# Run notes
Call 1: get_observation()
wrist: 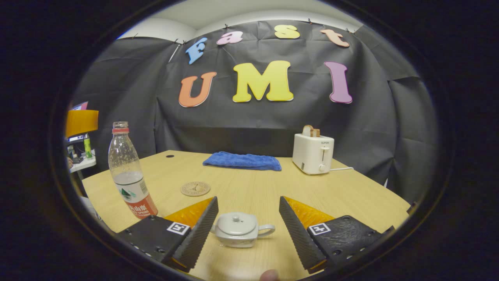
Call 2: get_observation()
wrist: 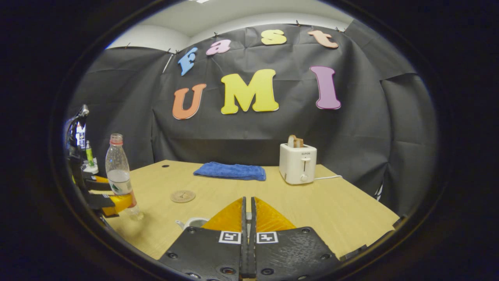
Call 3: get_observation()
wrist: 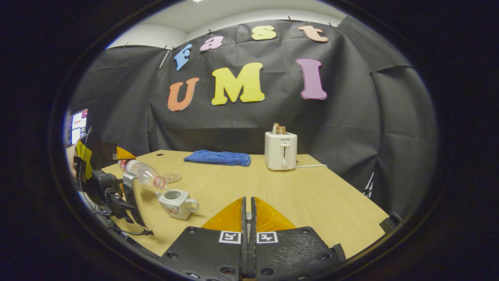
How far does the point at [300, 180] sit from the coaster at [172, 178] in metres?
roughly 0.483 m
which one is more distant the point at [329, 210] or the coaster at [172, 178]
the coaster at [172, 178]
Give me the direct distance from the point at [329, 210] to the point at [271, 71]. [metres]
roughly 0.808 m
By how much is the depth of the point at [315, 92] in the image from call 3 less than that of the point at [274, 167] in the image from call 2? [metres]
0.158 m
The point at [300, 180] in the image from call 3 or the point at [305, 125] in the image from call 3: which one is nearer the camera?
the point at [300, 180] in the image from call 3
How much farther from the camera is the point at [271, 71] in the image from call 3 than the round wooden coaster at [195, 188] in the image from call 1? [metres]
0.307 m
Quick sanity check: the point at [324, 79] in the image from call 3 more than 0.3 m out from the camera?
yes
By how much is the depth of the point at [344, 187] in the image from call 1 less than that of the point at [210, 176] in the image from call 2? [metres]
0.267 m
